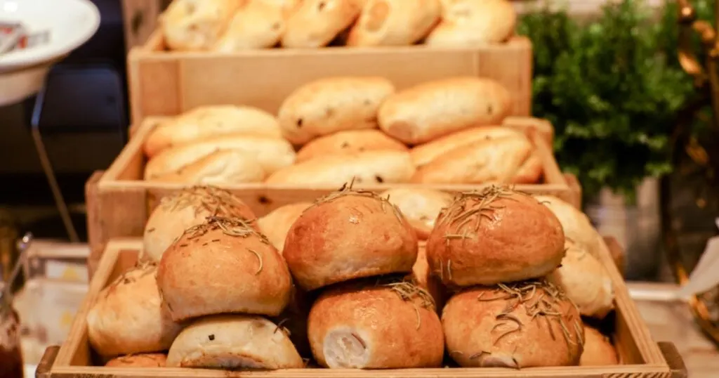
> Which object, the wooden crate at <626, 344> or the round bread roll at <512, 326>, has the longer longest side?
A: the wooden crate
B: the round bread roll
A: the wooden crate
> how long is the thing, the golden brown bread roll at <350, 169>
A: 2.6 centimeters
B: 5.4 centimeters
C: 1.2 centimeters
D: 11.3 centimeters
D: 11.3 centimeters
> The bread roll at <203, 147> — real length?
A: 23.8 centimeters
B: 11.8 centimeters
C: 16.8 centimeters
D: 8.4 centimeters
B: 11.8 centimeters
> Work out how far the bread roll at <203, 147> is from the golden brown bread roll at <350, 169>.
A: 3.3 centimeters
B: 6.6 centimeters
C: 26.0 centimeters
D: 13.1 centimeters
D: 13.1 centimeters
